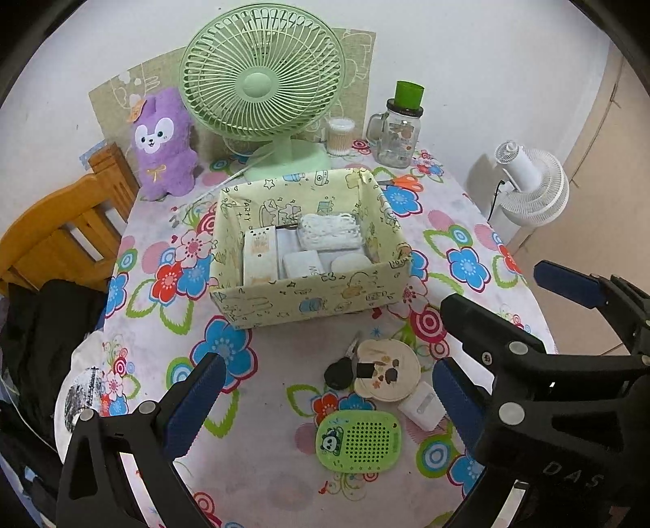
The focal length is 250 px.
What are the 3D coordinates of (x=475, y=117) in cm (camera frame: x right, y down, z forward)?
(43.6, -48.9, 51.7)

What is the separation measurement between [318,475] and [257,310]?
190 mm

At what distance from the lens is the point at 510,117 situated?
1.681ft

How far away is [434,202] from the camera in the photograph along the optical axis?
1.383ft

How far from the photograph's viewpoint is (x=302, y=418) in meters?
0.240

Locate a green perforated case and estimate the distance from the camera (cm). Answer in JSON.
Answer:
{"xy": [358, 441], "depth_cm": 22.6}

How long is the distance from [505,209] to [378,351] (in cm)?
70.0

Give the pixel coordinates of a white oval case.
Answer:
[350, 263]

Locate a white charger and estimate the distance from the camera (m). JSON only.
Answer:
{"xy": [303, 264], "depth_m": 0.298}

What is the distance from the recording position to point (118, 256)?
0.338 meters

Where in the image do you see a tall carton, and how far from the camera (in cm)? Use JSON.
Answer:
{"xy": [260, 260], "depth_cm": 30.5}

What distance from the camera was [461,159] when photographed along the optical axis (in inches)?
25.96

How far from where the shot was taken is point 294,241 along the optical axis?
0.348m

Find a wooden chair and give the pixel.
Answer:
[61,228]

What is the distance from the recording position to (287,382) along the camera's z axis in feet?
0.850

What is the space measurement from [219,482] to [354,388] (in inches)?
7.62

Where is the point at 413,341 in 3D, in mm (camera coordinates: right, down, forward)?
(105, 71, 287)

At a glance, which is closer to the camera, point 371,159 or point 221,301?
point 221,301

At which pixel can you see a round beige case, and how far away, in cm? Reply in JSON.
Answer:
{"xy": [386, 376], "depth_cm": 25.8}

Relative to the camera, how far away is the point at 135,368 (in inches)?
9.73

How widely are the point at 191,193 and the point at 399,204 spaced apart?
39.7 centimetres

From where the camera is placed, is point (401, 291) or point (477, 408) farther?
point (401, 291)
